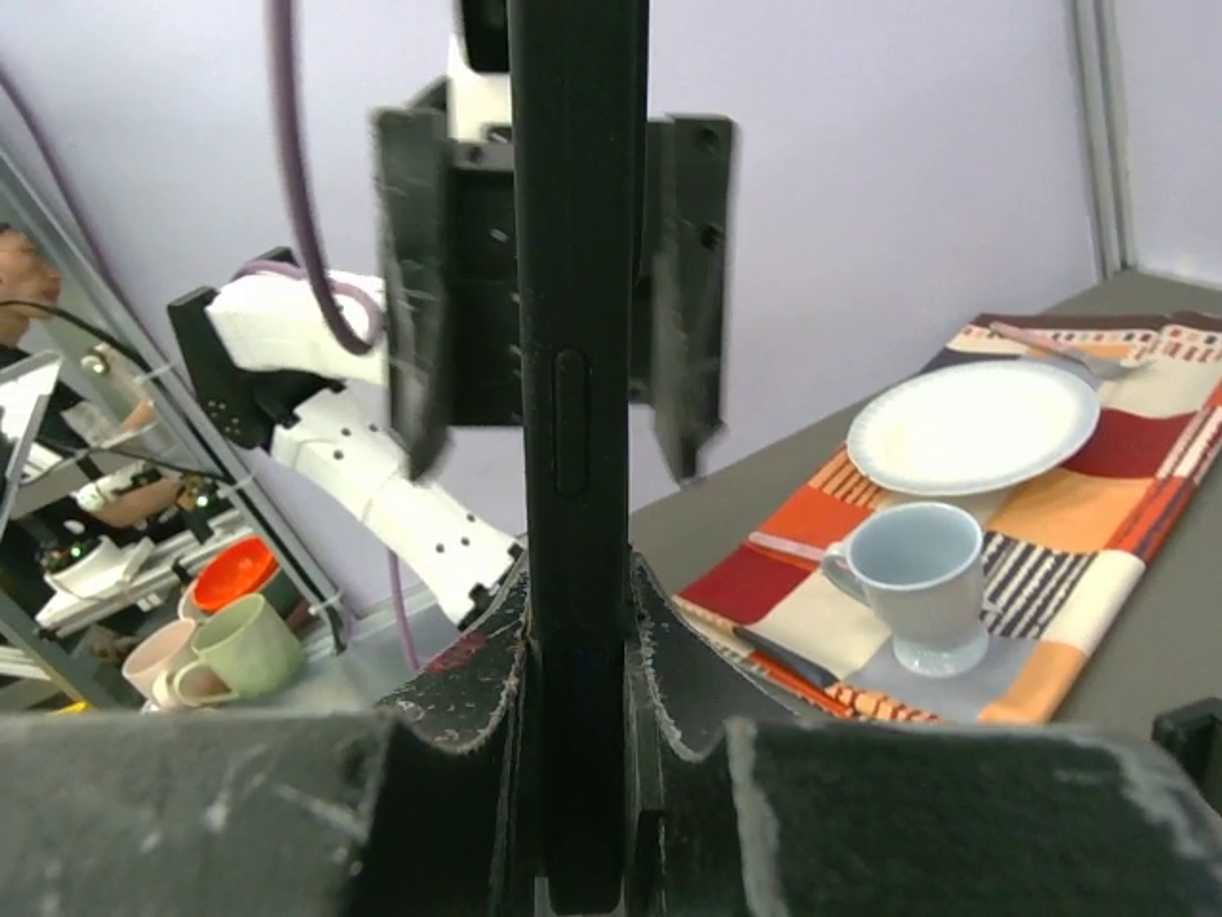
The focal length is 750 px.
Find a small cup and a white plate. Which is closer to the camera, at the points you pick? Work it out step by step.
Small cup: pixel (909, 562), depth ~ 52.6 cm
White plate: pixel (974, 428), depth ~ 69.3 cm
Comparison: 52.6 < 69.3
Closer: small cup
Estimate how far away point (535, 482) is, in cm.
8.9
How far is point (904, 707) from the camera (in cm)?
48.8
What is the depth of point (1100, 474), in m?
0.599
